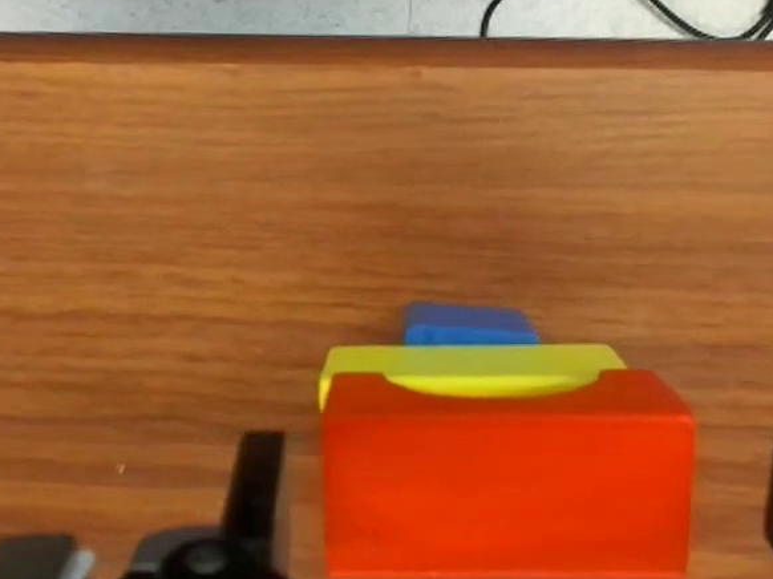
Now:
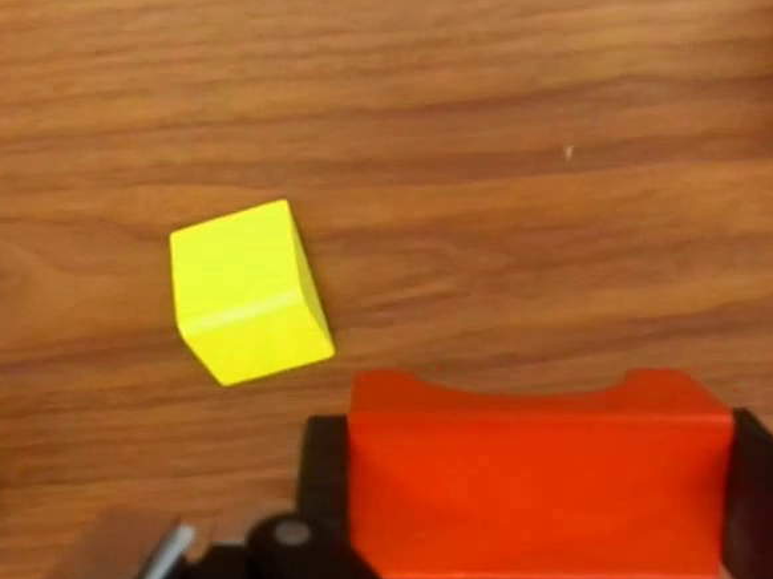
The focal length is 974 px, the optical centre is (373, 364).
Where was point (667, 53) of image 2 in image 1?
[203, 403]
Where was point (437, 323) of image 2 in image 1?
out of view
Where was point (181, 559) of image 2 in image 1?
on the gripper
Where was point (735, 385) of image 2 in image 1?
out of view
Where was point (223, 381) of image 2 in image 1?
out of view
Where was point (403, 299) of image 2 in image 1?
out of view
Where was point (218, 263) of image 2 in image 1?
out of view
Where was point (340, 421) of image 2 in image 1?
on the gripper
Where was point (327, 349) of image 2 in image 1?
out of view
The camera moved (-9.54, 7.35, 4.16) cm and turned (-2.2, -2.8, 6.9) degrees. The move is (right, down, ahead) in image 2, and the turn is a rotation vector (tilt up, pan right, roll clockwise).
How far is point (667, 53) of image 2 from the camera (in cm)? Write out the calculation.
In image 1: (203, 403)
Lens distortion: small
Without the rotation = (203, 403) rotated by (2.2, 2.8, -6.9) degrees = (255, 383)
Parallax in x = 255 − 667 = -412 px
Pixels from centre = 255 − 373 = -118 px
Depth = (focal length × move right − pixels from centre × move ahead) / parallax = (974 × (-9.54) − (-118) × 4.16) / (-412) = (-9291.96 − (-490.88)) / (-412) = -8801.08 / (-412) = 21.4 cm
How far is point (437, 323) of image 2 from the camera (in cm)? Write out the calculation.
In image 1: out of view, so can't triangulate
Estimated depth ≈ 23.4 cm
